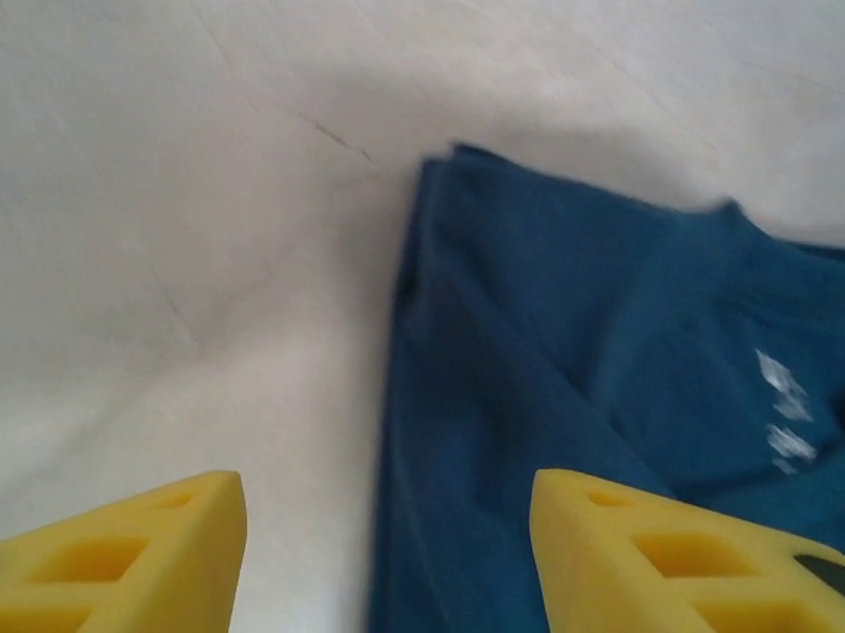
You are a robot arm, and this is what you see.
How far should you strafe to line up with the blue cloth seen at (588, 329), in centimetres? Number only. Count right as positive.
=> 6.3
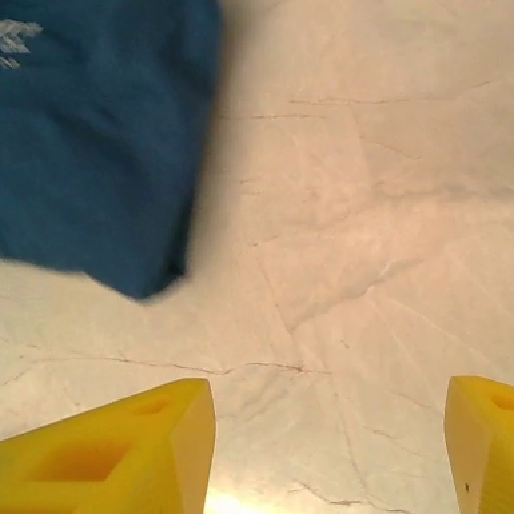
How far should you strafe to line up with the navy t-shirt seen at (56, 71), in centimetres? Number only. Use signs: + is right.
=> -12.6
